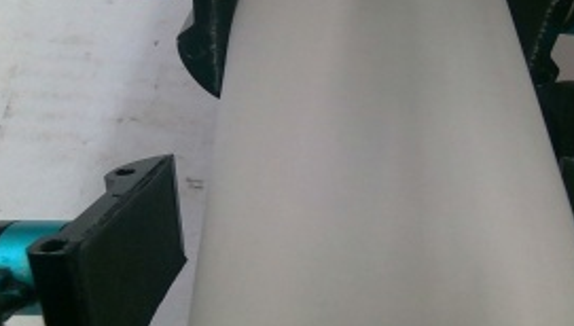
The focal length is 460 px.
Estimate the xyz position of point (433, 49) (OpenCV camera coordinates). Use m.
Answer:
(0.020, -0.016, 0.063)

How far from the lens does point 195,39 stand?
0.083 metres

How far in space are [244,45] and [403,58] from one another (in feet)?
0.083

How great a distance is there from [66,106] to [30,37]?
47 mm

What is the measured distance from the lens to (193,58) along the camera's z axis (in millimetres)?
91

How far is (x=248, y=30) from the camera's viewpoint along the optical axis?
0.243 ft

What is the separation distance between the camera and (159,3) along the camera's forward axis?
264 mm

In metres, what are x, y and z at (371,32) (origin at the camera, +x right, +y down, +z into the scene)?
(0.012, -0.018, 0.064)

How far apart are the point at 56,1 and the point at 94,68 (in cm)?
4.9

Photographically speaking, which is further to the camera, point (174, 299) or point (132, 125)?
point (132, 125)

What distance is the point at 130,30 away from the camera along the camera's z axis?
0.257 metres

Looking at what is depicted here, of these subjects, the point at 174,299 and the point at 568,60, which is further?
the point at 568,60

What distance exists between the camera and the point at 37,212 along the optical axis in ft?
0.724

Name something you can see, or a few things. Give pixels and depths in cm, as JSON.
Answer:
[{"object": "cup", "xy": [392, 185], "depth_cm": 5.1}]

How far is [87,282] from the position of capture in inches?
2.64

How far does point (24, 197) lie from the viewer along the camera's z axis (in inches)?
8.78

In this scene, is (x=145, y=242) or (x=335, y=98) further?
(x=145, y=242)

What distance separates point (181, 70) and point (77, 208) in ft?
0.282
